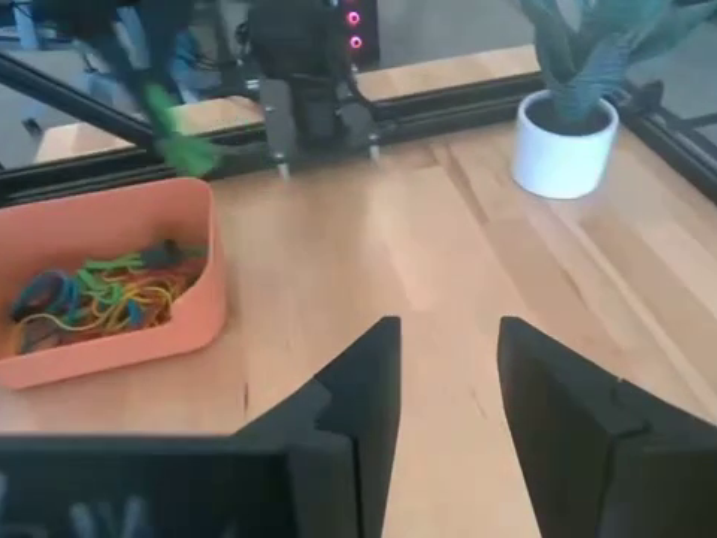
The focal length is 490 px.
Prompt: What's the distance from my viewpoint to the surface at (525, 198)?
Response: The surface at (525, 198) has a depth from the camera of 499 mm.

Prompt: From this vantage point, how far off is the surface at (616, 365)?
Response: Along the camera's viewing axis, the surface at (616, 365) is 358 mm out.

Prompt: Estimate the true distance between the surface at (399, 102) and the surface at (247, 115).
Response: Going straight from the surface at (399, 102) to the surface at (247, 115) covers 201 mm.

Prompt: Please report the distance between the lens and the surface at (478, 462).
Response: The z-distance from the camera to the surface at (478, 462) is 323 mm.

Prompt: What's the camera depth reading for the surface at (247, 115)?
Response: The camera's distance to the surface at (247, 115) comes out to 652 mm.

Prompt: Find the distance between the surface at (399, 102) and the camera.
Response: The surface at (399, 102) has a depth from the camera of 614 mm.

